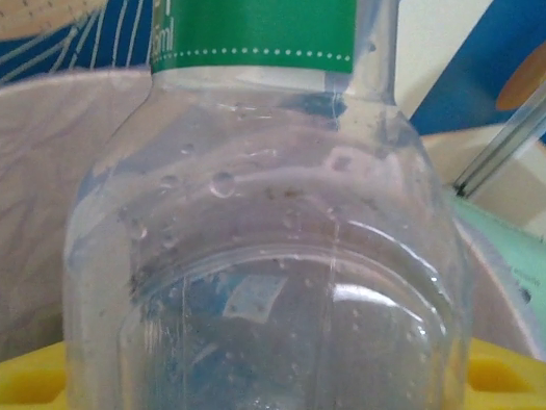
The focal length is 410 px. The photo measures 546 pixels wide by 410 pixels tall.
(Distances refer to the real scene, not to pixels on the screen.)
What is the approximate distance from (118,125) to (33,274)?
0.373 ft

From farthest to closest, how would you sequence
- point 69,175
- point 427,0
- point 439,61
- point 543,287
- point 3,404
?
point 543,287
point 439,61
point 427,0
point 69,175
point 3,404

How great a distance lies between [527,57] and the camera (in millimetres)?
521

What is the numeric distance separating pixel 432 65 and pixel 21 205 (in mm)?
410

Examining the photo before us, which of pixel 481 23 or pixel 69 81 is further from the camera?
pixel 481 23

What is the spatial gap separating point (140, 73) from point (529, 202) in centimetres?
70.1

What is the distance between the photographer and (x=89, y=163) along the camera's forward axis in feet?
0.732

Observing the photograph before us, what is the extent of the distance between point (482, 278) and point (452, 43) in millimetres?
324

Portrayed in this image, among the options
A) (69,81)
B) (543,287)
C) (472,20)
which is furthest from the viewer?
(543,287)

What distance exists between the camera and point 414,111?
500mm

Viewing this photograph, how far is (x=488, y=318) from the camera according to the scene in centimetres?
18.3

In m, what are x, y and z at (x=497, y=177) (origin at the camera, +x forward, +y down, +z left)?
(0.730, -0.049, -0.393)

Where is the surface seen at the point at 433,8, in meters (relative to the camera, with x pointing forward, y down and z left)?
(0.370, -0.179, -0.146)

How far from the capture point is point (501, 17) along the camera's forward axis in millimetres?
427

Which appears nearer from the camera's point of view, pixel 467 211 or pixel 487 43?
pixel 487 43

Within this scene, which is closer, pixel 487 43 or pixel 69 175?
pixel 69 175

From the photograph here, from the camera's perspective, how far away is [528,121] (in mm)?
647

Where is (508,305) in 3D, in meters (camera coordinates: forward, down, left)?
(0.178, 0.042, -0.099)

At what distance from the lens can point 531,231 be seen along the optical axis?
0.701m

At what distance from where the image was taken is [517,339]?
171 millimetres

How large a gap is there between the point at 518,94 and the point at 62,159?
62.0 centimetres

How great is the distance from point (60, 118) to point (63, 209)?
0.068 meters

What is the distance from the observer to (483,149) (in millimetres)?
705
